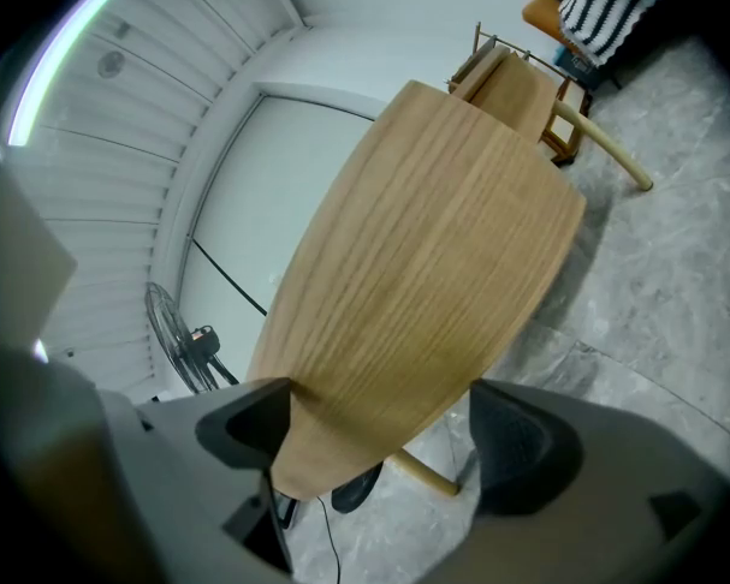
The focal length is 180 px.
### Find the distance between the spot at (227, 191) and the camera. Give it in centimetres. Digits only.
142.1

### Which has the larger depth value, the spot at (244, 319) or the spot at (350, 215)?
spot at (244, 319)

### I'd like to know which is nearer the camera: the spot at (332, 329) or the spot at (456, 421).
spot at (332, 329)

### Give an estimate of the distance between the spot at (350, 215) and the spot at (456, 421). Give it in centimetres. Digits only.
64.1

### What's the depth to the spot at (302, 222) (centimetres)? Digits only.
126.5

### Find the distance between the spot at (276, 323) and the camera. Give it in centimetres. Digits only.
9.0

